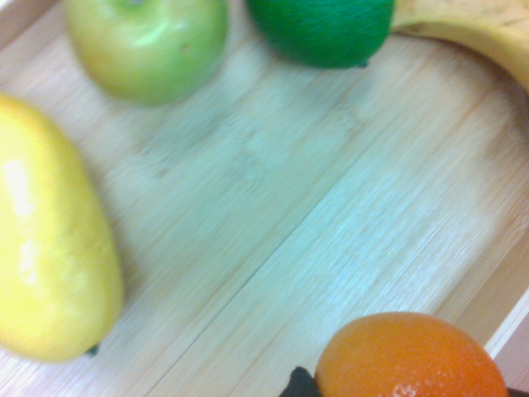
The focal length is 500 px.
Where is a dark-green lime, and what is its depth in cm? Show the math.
Position in the image: (322, 33)
Endpoints: (264, 34), (388, 34)
Apparent span = 388 - 264 = 124 px
True span ≈ 5.2 cm
Distance from the camera = focal length * true span / apparent span = 500 * 5.2 / 124 = 21.0 cm
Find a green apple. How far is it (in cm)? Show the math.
Position in the image: (150, 51)
Endpoints: (75, 52), (223, 52)
Apparent span = 223 - 75 = 148 px
True span ≈ 5.6 cm
Distance from the camera = focal length * true span / apparent span = 500 * 5.6 / 148 = 18.9 cm
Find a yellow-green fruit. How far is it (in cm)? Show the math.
Position in the image: (61, 283)
Endpoints: (61, 133), (61, 360)
Apparent span = 360 - 133 = 227 px
True span ≈ 8.5 cm
Distance from the camera = focal length * true span / apparent span = 500 * 8.5 / 227 = 18.7 cm
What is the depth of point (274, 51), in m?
0.244
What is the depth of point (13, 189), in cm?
17.6
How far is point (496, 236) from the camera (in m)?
0.256
